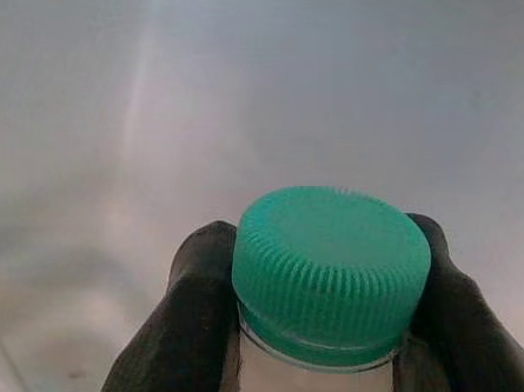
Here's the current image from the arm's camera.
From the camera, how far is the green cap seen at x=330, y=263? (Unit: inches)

That's 2.7 inches.

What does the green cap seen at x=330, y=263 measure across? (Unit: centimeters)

2.9 centimeters or so.

